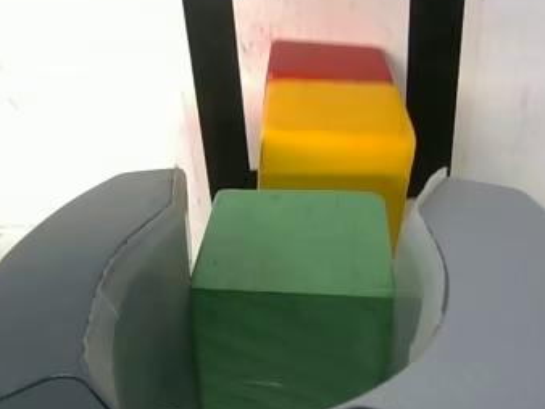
Input: Please report the distance between the lens and the surface at x=479, y=95. Give it in m. Leave out the unit.
Output: 0.246
Input: Let me know how far beyond the surface at x=300, y=306 the surface at x=444, y=12 sits along the viewing direction. Give it in m. Leave out the unit.
Output: 0.119
Input: Camera-to-surface at x=318, y=16 range, in m? Leave out the unit.
Output: 0.233
Input: What's the depth of the surface at x=7, y=45 in this frame, in m? Leave out the unit.
Output: 0.239
Input: From this vantage point, how far off is the surface at x=374, y=322, in m? Leave out the unit.
Output: 0.113
Input: How far is the surface at x=495, y=76 from where the picture was taken, in m? Leave out the unit.
Output: 0.243
